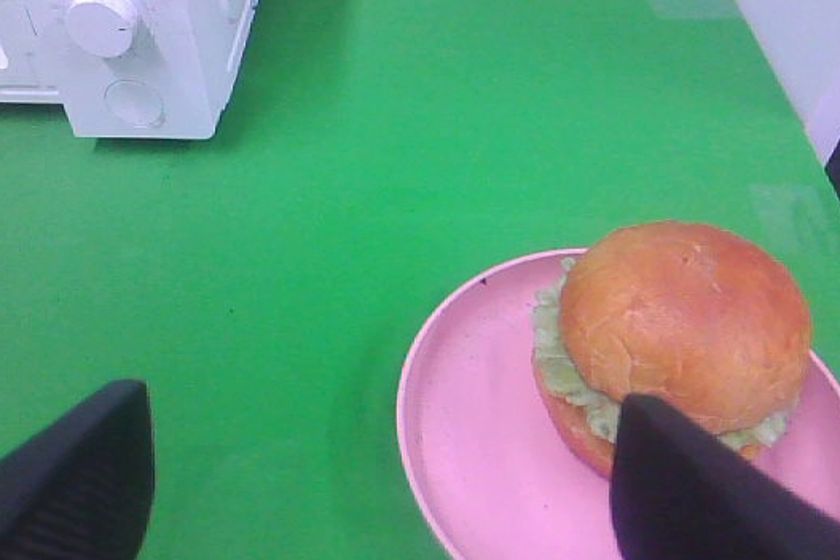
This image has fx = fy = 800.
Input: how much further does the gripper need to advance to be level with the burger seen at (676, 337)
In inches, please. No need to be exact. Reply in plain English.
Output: Only counting the approach direction, the burger seen at (676, 337) is forward of the fingertip plane by 6 inches.
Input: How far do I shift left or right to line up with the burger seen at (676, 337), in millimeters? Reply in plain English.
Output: The horizontal offset in the image from the tool tip to the burger seen at (676, 337) is 105 millimeters right.
